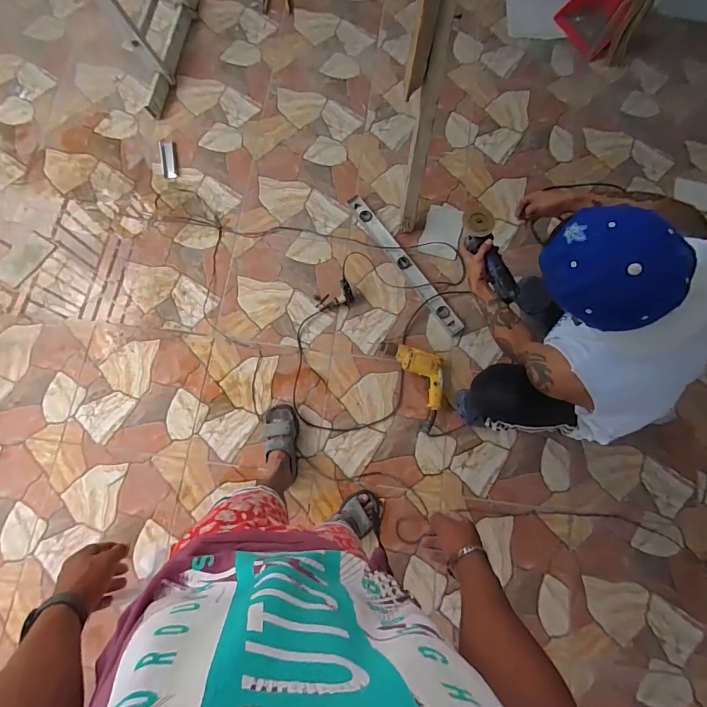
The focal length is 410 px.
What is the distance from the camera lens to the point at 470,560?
54.6 centimetres

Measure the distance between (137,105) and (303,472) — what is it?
55.17 inches

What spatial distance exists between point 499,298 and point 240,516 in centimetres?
84.5

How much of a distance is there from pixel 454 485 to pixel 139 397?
102.2 centimetres

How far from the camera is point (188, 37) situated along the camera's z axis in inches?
57.63

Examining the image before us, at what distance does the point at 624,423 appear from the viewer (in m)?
0.954

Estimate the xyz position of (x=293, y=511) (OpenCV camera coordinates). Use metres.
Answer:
(-0.180, 0.476, 1.225)

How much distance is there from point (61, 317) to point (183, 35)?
42.73 inches

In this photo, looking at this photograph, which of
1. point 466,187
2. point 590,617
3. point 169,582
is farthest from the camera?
point 466,187

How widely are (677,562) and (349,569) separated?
1.288m

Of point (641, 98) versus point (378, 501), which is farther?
point (641, 98)

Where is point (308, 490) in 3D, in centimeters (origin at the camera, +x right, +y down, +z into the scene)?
(-13.7, 42.0, 124.6)

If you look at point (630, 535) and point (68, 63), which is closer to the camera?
point (630, 535)

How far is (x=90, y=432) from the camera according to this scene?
1255 millimetres

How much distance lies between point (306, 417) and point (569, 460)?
0.833 meters

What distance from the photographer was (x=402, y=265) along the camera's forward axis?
4.492ft

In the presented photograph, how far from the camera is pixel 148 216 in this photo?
1393 mm

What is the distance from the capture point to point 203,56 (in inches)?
57.65

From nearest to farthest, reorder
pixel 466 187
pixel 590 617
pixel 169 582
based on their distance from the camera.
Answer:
1. pixel 169 582
2. pixel 590 617
3. pixel 466 187

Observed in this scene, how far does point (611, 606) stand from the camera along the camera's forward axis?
1.168 meters

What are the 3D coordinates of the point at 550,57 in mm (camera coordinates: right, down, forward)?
(714, -1072, 1473)

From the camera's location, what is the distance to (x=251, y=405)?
4.251 feet

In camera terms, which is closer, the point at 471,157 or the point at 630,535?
the point at 630,535
